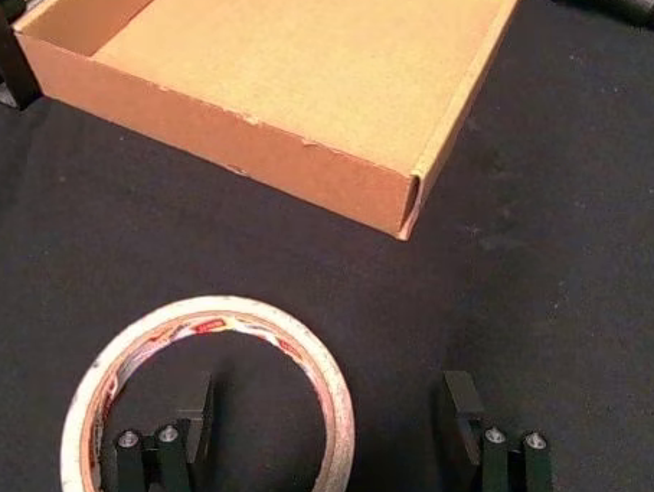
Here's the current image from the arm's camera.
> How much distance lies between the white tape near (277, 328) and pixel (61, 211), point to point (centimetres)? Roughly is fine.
11 cm
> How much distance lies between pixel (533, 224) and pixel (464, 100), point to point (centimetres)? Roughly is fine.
6 cm
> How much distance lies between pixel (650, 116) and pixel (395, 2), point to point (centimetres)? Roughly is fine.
15 cm
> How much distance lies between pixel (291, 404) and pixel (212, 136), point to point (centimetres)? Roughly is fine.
11 cm
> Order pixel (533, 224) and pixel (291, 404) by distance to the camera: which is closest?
Pixel (291, 404)
